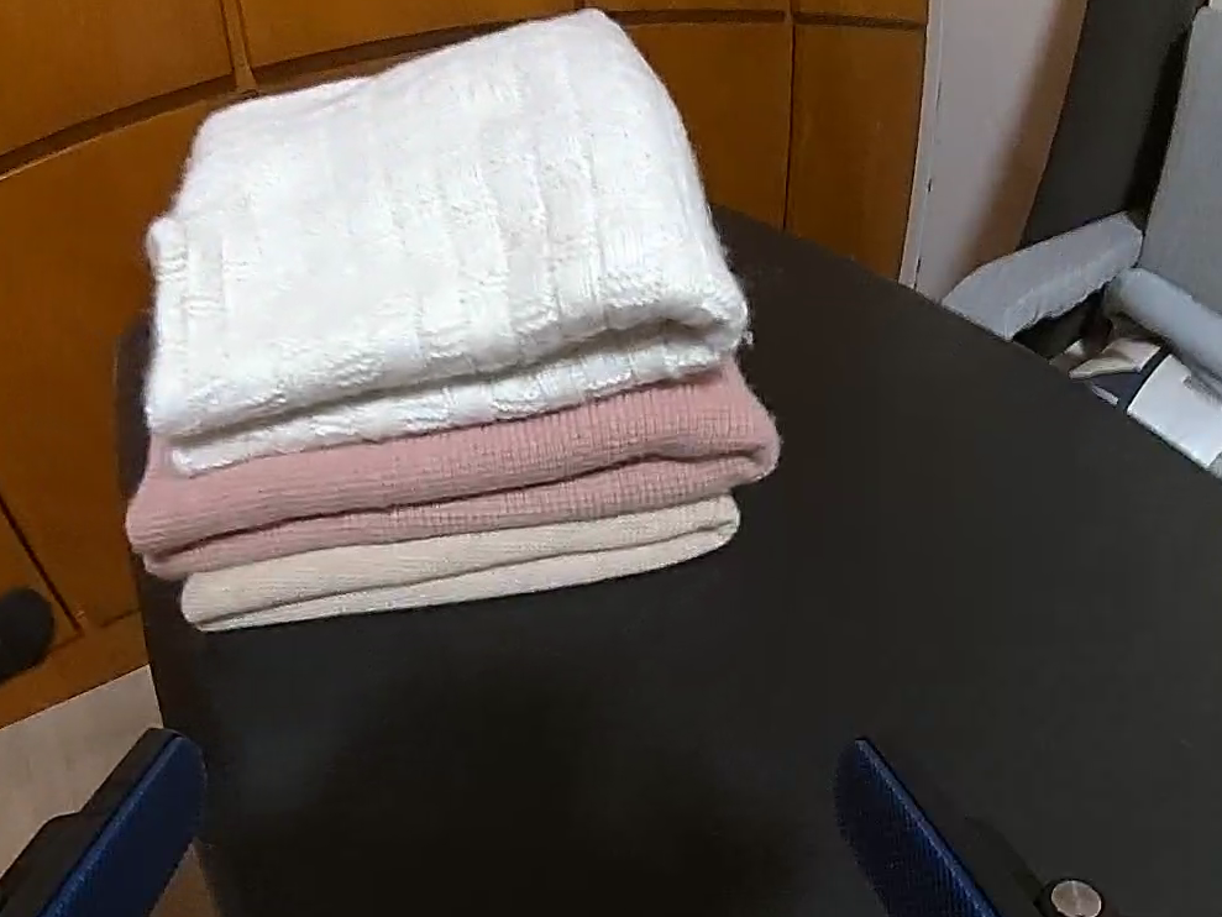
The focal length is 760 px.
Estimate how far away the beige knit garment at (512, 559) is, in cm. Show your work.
Actual size ≈ 25.9 cm
Edge pixels: (181, 604), (735, 529)
Size in the image = √((735 - 181)² + (604 - 529)²) = 559 px
Depth = focal length × actual size / size in the image = 760 × 25.9 / 559 = 35.2 cm
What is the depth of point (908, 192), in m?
1.270
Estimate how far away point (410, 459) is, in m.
0.318
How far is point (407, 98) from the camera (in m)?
0.354
